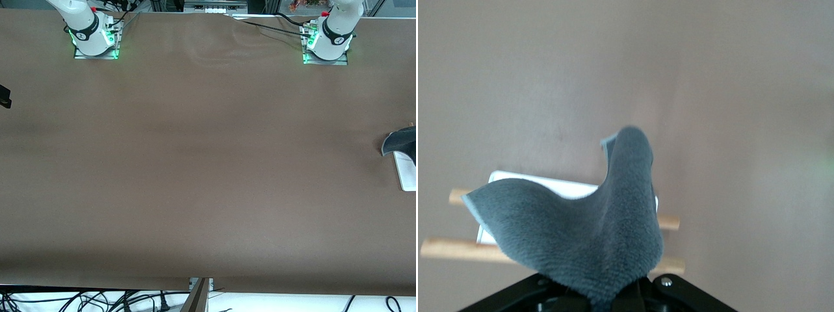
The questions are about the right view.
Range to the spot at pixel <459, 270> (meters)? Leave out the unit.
0.328

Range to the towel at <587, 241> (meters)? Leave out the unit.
0.129

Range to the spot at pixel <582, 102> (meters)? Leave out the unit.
0.371

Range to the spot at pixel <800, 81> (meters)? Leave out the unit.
0.440

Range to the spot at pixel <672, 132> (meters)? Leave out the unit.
0.392

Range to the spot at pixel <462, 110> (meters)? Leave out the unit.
0.341

